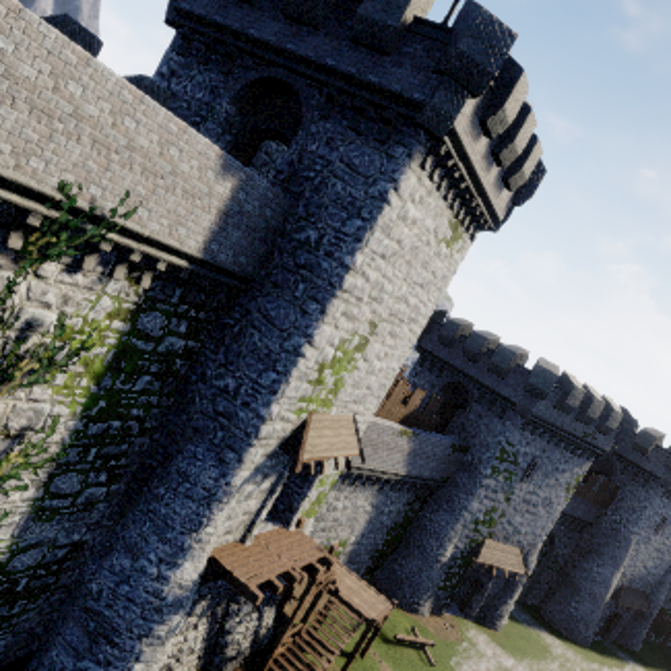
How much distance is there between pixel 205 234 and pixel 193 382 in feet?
17.5

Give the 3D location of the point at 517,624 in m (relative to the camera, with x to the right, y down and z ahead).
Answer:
(13.18, 21.12, 49.42)

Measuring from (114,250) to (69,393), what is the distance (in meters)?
3.84

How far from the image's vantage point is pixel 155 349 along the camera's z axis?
59.2ft

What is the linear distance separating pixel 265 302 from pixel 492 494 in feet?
90.5

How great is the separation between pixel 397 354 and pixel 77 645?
48.5ft

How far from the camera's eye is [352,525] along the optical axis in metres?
36.9

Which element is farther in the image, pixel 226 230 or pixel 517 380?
pixel 517 380

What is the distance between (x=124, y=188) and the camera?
44.4 feet

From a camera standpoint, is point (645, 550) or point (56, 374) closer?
point (56, 374)

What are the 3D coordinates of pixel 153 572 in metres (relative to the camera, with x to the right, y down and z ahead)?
(-5.27, 6.80, 18.86)

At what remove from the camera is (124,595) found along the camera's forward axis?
1887 cm

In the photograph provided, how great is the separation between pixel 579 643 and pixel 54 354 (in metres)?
51.8

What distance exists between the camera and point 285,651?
27.0m

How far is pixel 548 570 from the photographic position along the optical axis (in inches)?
2167

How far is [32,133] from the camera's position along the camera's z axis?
11.1 metres

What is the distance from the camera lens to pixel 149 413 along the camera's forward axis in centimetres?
1937

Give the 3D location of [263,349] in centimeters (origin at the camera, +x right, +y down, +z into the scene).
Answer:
(-215, 39, 1914)

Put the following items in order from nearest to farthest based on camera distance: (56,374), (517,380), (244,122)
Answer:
1. (56,374)
2. (244,122)
3. (517,380)

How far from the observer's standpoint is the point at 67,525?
18704 millimetres

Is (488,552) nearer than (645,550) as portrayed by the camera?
Yes

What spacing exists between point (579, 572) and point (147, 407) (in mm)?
46213

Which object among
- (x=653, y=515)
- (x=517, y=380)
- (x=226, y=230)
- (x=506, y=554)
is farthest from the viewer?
(x=653, y=515)
